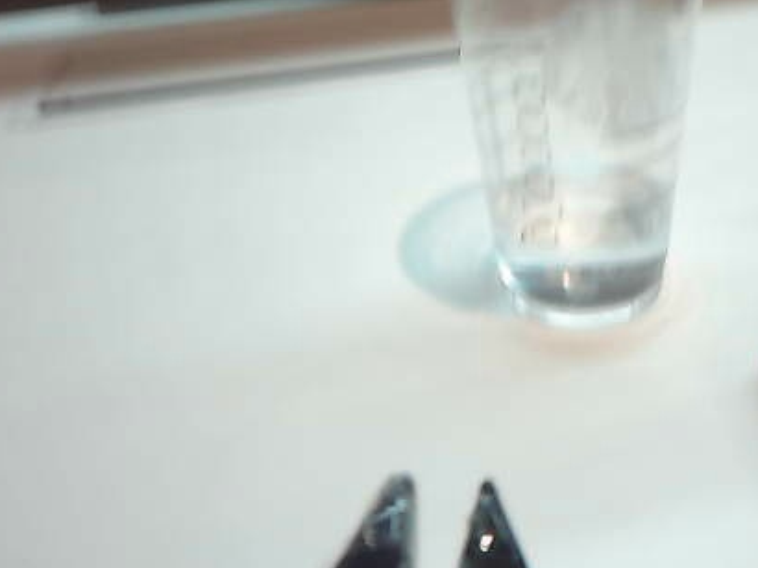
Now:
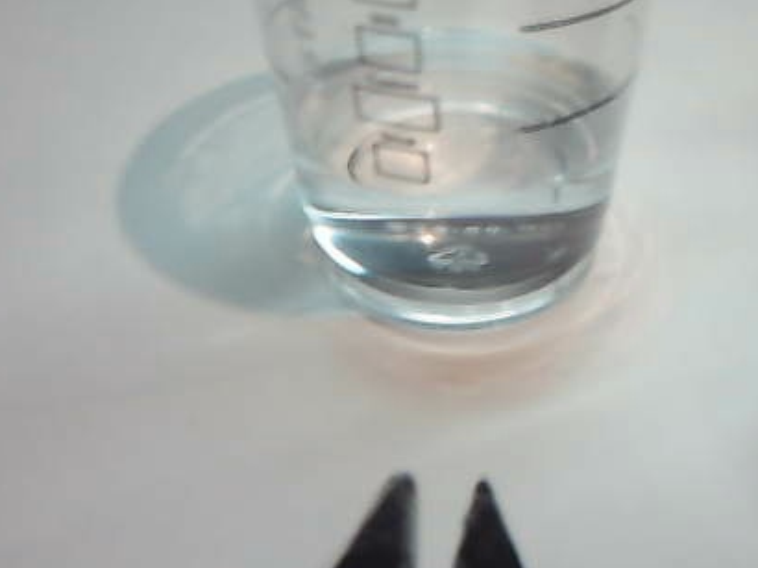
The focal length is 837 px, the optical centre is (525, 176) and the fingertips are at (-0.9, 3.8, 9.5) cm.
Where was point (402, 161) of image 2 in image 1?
[545, 233]
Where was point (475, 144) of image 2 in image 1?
[584, 223]
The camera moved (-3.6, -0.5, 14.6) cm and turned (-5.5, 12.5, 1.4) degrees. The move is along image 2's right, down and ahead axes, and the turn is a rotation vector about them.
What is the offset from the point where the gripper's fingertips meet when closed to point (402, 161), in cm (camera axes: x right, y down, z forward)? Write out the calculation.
Match in image 1: (545, 233)
Lens distortion: small
With the camera's turn undone = (545, 233) rotated by (5.5, -12.5, -1.4) degrees = (361, 154)
Parallax in x = 361 - 402 = -41 px
Pixels from centre = 361 - 525 = -164 px
Depth = (focal length × move right - pixels from centre × move ahead) / parallax = (837 × (-3.6) - (-164) × 14.6) / (-41) = (-3013.2 - (-2394.4)) / (-41) = -618.8 / (-41) = 15.1 cm
Right of the camera = (x - centre x) × depth / focal length = (402 - 525) × 15.1 / 837 = -2.2 cm
Down from the camera = (y - centre y) × depth / focal length = (161 - 176) × 15.1 / 837 = -0.3 cm
From the fingertips = (right, down, depth) - fingertips = (-2.2, -0.3, 15.1) - (-0.9, 3.8, 9.5) = (-1.3, -4.1, 5.6) cm
Between the fingers? no
